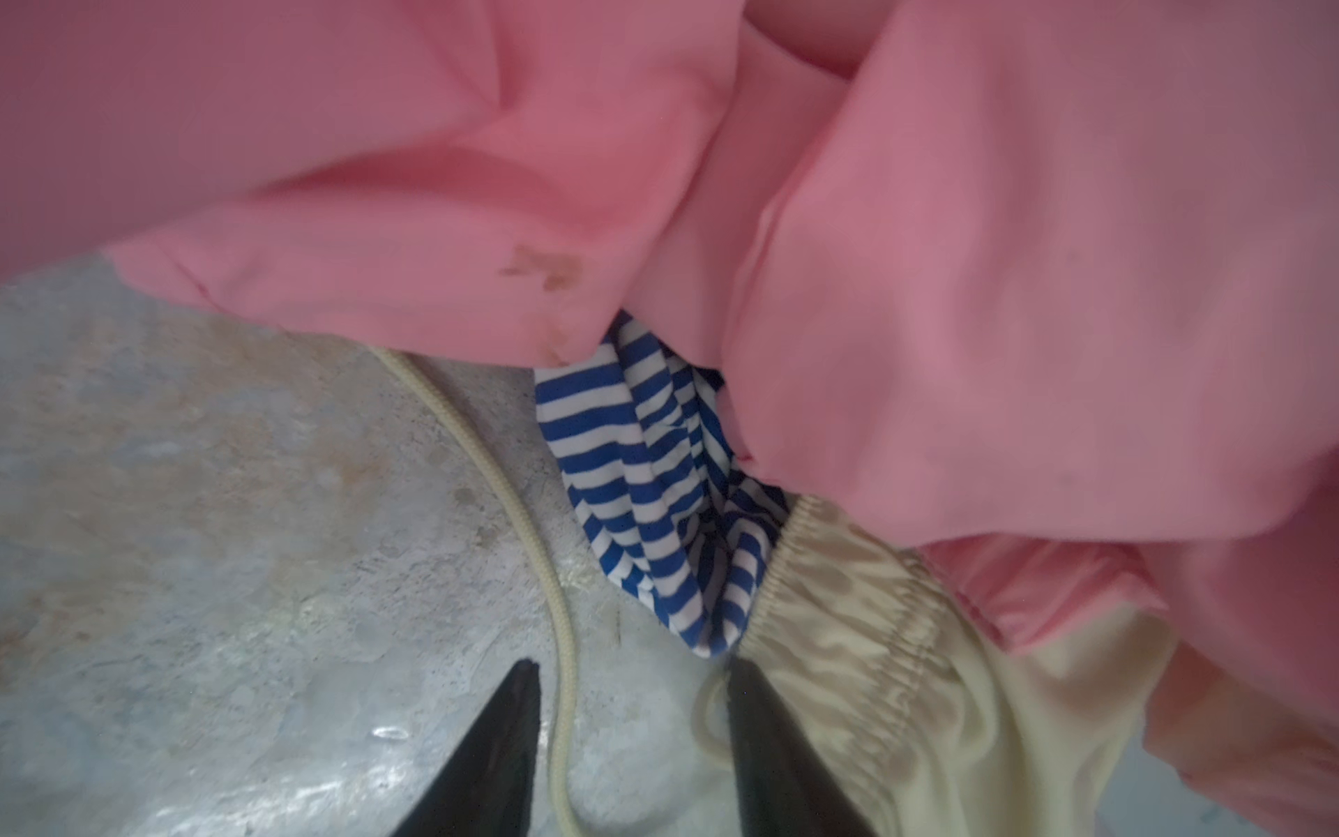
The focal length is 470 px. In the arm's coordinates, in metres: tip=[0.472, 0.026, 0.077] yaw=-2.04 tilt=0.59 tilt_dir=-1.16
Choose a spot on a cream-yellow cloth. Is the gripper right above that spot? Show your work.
Cream-yellow cloth: pixel (869, 653)
Spot straight below the gripper: (561, 583)
Offset right in the picture ≈ 0.068 m
Offset up in the picture ≈ -0.008 m
Picture right, in the arm's axes = (cos(yaw), sin(yaw)) = (cos(-2.04), sin(-2.04)) = (-0.452, -0.892)
Picture up, in the arm's axes = (-sin(yaw), cos(yaw)) = (0.892, -0.452)
Move = offset right × picture right + offset up × picture up = 0.068 × (-0.452, -0.892) + (-0.008) × (0.892, -0.452) = (-0.038, -0.057) m
Target = tip + move = (0.472, 0.026) + (-0.038, -0.057) = (0.434, -0.031) m
Distance to move = √((-0.038)² + (-0.057)²) = 0.069 m
Lined up (within 0.02 m)? 0.069 ≥ 0.02, so no
